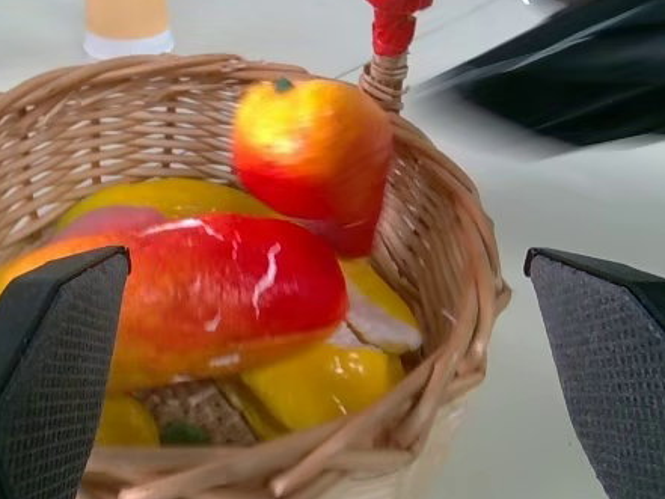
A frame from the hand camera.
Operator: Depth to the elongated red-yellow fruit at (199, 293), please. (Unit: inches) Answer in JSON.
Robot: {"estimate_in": 6.5}
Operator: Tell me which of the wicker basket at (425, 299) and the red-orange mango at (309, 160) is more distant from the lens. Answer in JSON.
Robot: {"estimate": "wicker basket"}
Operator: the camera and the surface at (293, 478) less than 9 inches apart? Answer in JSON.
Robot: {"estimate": true}
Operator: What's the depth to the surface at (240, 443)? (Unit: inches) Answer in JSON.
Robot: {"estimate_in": 7.9}
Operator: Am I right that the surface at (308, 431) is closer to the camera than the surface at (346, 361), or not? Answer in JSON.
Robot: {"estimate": true}
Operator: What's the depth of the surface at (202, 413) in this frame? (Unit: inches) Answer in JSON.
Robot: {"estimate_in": 8.1}
